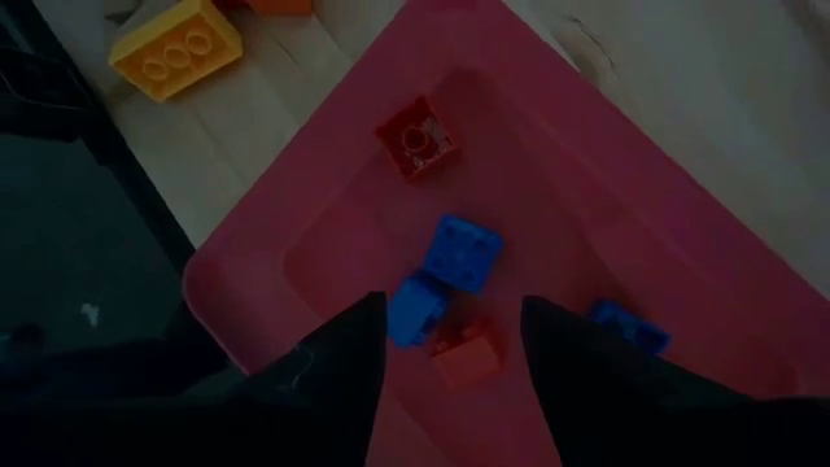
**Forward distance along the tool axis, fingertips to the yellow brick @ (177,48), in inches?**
Approximately 6 in

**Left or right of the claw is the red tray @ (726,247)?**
Right

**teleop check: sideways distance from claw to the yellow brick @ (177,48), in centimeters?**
Left by 15 cm

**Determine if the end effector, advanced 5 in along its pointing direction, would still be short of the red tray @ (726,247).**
No

